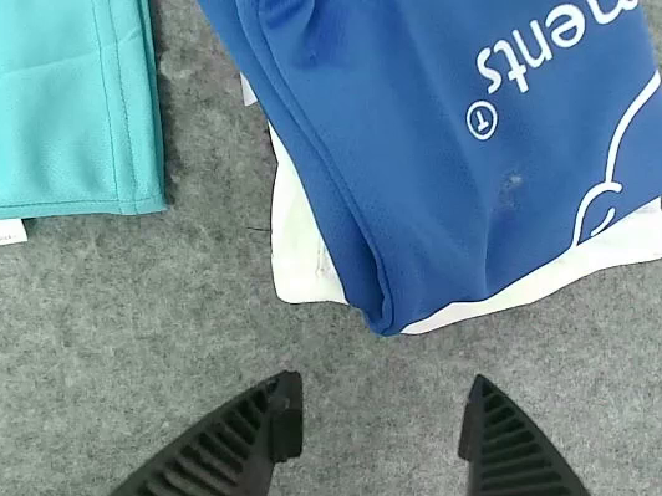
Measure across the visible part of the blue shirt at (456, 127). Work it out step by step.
Real size ≈ 13.9 cm
Endpoints: (275, 176), (659, 74)
Size in pixels = √((659 - 275)² + (176 - 74)²) = 397 px
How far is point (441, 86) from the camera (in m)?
0.18
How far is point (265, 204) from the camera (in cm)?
24.6
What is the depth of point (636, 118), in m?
0.20
